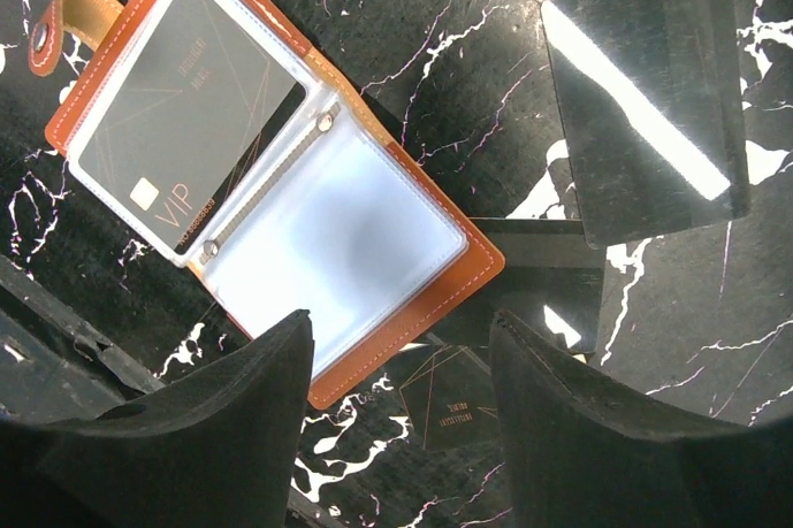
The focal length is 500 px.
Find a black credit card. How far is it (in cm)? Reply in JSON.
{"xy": [206, 101], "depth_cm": 17.3}
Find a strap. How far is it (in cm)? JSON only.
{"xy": [84, 9], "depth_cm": 17.3}
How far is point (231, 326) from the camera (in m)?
0.222
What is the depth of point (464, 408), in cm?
21.6
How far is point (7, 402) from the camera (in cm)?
26.8
